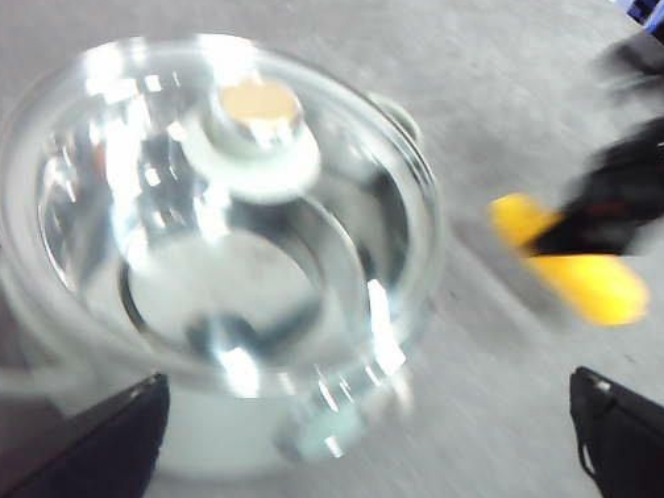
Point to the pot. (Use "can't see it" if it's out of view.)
[224, 413]
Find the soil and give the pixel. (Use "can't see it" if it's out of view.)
can't see it
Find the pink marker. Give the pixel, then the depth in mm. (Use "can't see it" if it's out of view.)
can't see it
